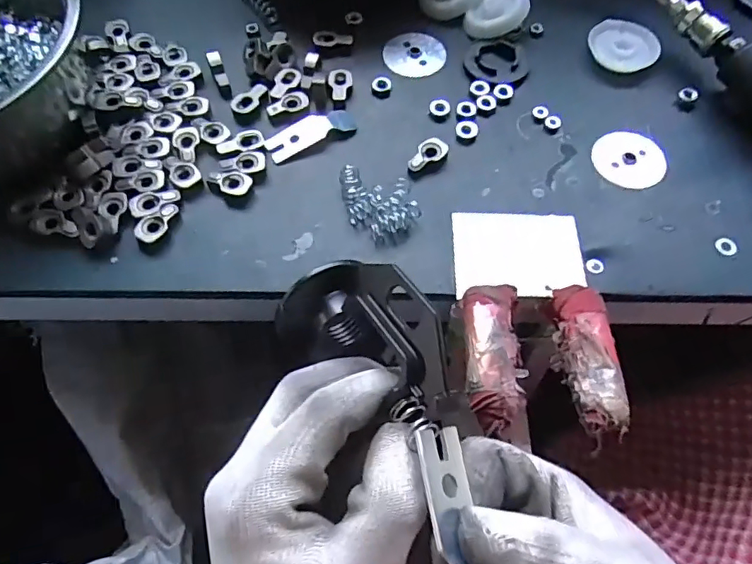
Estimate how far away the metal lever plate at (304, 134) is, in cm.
36.4
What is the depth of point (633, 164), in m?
0.356
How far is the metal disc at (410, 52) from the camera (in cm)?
40.6
